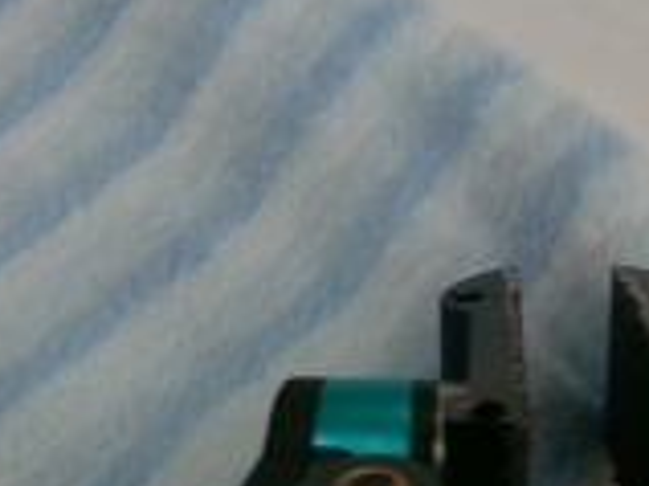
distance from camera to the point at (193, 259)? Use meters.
The estimated depth of the point at (193, 259) from the camera is 0.113m.
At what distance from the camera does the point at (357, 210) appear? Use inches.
The z-distance from the camera to the point at (357, 210) is 4.4in.
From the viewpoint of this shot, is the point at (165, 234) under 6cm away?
no
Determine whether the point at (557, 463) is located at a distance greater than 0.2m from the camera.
no
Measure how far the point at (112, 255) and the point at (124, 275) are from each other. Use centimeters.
The point at (124, 275) lies at a distance from the point at (112, 255) of about 0.4cm.
